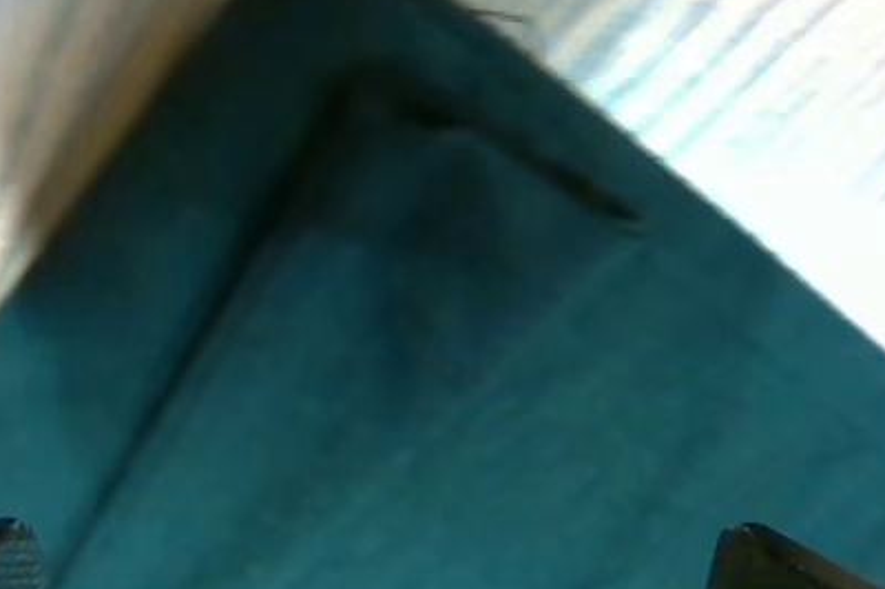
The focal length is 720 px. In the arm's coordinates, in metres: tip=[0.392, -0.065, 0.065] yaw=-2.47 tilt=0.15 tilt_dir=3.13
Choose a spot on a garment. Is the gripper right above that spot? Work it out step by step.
Garment: pixel (397, 375)
Spot straight below the gripper: (338, 295)
Offset right in the image ≈ 0.013 m
Offset up in the image ≈ -0.022 m
Image right, in the arm's axes = (cos(yaw), sin(yaw)) = (cos(-2.47), sin(-2.47)) = (-0.783, -0.622)
Image up, in the arm's axes = (-sin(yaw), cos(yaw)) = (0.622, -0.783)
Move = offset right · image right + offset up · image up = 0.013 · (-0.783, -0.622) + (-0.022) · (0.622, -0.783) = (-0.024, 0.009) m
Target = tip + move = (0.392, -0.065) + (-0.024, 0.009) = (0.368, -0.056) m
Length of the move = √((-0.024)² + 0.009²) = 0.026 m
Lined up (within 0.02 m)? 0.026 ≥ 0.02, so no
